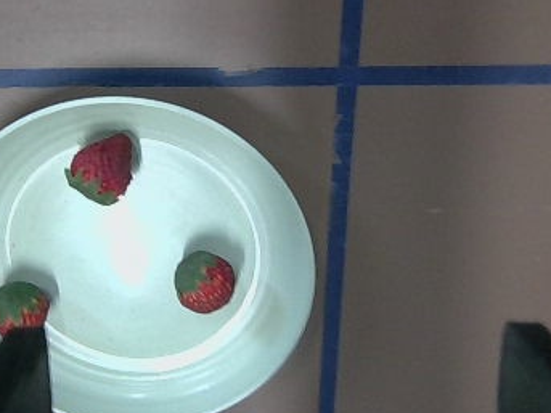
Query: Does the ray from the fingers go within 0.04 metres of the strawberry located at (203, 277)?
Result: no
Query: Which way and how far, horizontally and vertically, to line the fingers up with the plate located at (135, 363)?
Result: 0.064 metres to the left and 0.130 metres down in the gripper's own frame.
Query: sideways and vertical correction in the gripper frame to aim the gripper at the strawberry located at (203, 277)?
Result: The alignment correction needed for the strawberry located at (203, 277) in the tool frame is 0.024 metres to the left and 0.064 metres down.
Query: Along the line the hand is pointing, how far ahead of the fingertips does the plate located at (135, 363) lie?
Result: Roughly 0.246 metres.
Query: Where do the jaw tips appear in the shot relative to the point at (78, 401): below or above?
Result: In the shot, the jaw tips are above the point at (78, 401).
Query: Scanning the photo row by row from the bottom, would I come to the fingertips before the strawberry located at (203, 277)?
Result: Yes.
